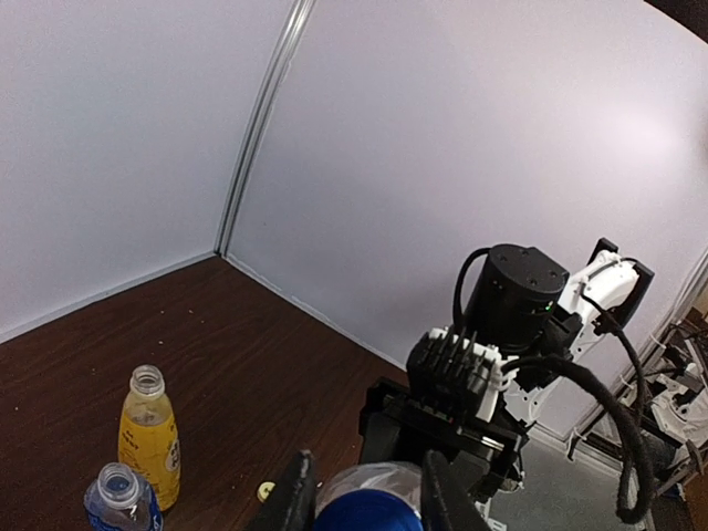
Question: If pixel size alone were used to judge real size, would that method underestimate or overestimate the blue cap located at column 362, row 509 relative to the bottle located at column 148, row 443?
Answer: overestimate

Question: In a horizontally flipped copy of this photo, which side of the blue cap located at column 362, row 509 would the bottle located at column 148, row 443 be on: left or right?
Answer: right

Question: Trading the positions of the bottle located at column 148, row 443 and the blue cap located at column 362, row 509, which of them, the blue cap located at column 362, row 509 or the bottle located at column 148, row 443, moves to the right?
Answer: the bottle

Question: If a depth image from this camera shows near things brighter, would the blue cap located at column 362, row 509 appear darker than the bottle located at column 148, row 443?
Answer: no

